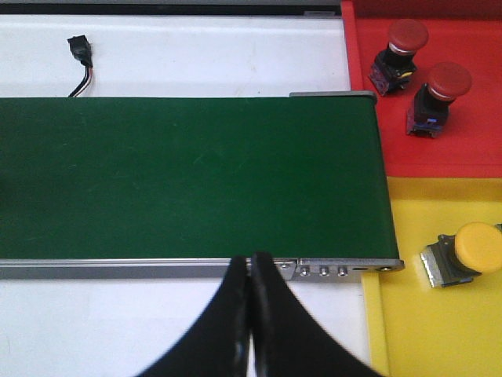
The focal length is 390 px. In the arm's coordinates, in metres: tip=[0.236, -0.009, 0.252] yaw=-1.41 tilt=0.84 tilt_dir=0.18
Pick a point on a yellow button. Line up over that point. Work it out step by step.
Yellow button: at (467, 251)
Going straight down, the gripper lands at: (266, 348)
Offset right in the image ≈ 0.149 m
Offset up in the image ≈ 0.057 m
Image right, in the arm's axes = (cos(yaw), sin(yaw)) = (cos(-1.41), sin(-1.41)) = (0.160, -0.987)
Image up, in the arm's axes = (-sin(yaw), cos(yaw)) = (0.987, 0.160)
Move = offset right × image right + offset up × image up = 0.149 × (0.160, -0.987) + 0.057 × (0.987, 0.160) = (0.080, -0.138) m
Target = tip + move = (0.236, -0.009) + (0.080, -0.138) = (0.316, -0.147) m
Length of the move = √(0.080² + (-0.138)²) = 0.160 m
Already lined up (within 0.02 m)? 0.160 ≥ 0.02, so no
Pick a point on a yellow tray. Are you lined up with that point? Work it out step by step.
Yellow tray: at (439, 330)
Going straight down, the gripper lands at: (266, 348)
Offset right in the image ≈ 0.147 m
Offset up in the image ≈ 0.013 m
Image right, in the arm's axes = (cos(yaw), sin(yaw)) = (cos(-1.41), sin(-1.41)) = (0.160, -0.987)
Image up, in the arm's axes = (-sin(yaw), cos(yaw)) = (0.987, 0.160)
Move = offset right × image right + offset up × image up = 0.147 × (0.160, -0.987) + 0.013 × (0.987, 0.160) = (0.036, -0.143) m
Target = tip + move = (0.236, -0.009) + (0.036, -0.143) = (0.272, -0.152) m
Length of the move = √(0.036² + (-0.143)²) = 0.147 m
Lined up (within 0.02 m)? 0.147 ≥ 0.02, so no
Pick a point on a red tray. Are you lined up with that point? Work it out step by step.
Red tray: at (463, 133)
Going straight down, the gripper lands at: (266, 348)
Offset right in the image ≈ 0.215 m
Offset up in the image ≈ 0.204 m
Image right, in the arm's axes = (cos(yaw), sin(yaw)) = (cos(-1.41), sin(-1.41)) = (0.160, -0.987)
Image up, in the arm's axes = (-sin(yaw), cos(yaw)) = (0.987, 0.160)
Move = offset right × image right + offset up × image up = 0.215 × (0.160, -0.987) + 0.204 × (0.987, 0.160) = (0.236, -0.180) m
Target = tip + move = (0.236, -0.009) + (0.236, -0.180) = (0.472, -0.189) m
Length of the move = √(0.236² + (-0.180)²) = 0.297 m
Lined up (within 0.02 m)? 0.297 ≥ 0.02, so no
